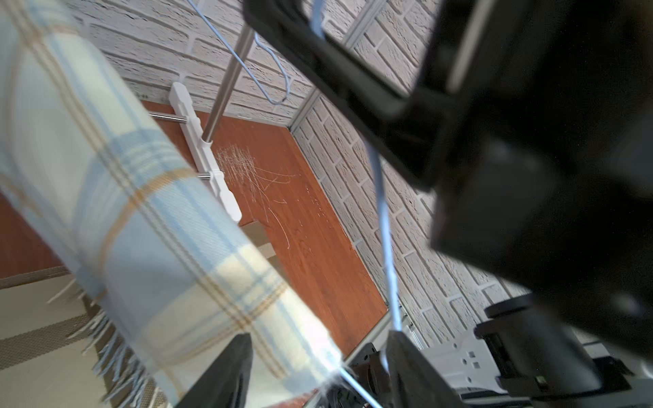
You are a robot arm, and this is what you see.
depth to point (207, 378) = 68 millimetres
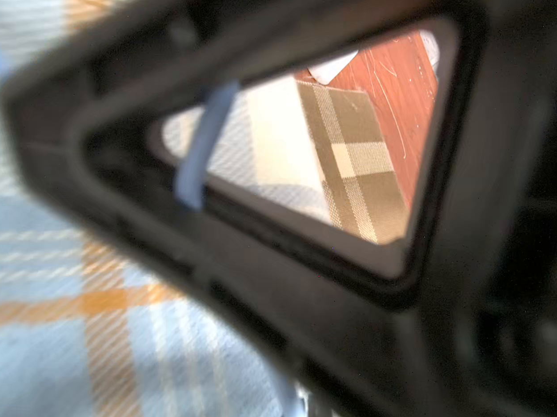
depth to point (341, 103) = 314 millimetres
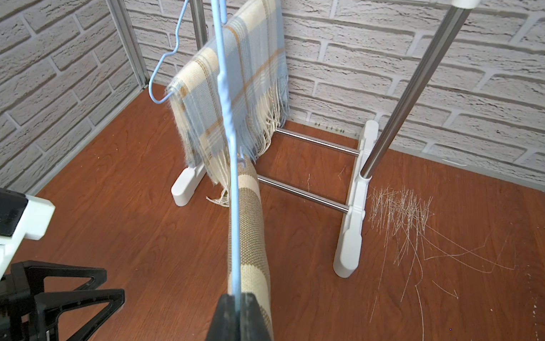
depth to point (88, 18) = 601 millimetres
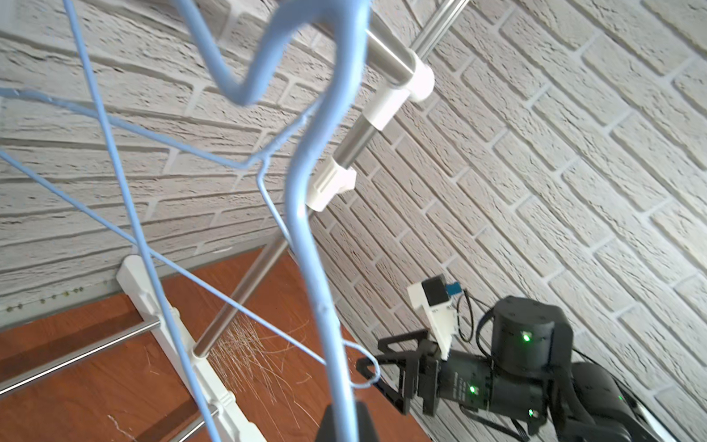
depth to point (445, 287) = 358 millimetres
